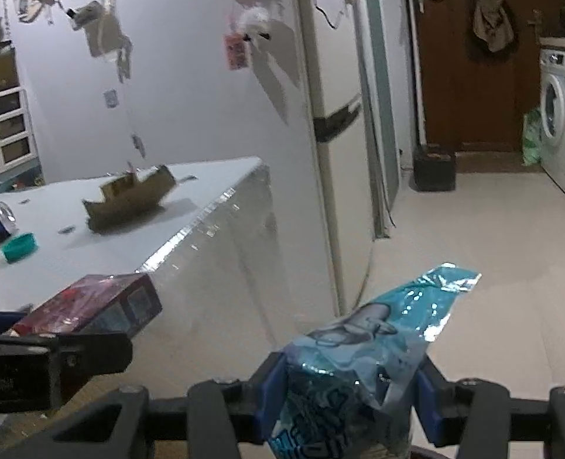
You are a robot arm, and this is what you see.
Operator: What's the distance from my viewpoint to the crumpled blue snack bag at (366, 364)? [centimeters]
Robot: Around 11.5 cm.
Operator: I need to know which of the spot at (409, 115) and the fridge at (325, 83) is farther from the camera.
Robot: Probably the spot at (409, 115).
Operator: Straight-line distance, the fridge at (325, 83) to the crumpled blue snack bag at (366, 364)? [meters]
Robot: Best guess: 1.148 m.
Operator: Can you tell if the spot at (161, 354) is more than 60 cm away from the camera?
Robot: no
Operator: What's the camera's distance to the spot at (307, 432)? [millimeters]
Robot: Looks like 117 mm.
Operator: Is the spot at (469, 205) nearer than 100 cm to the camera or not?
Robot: no
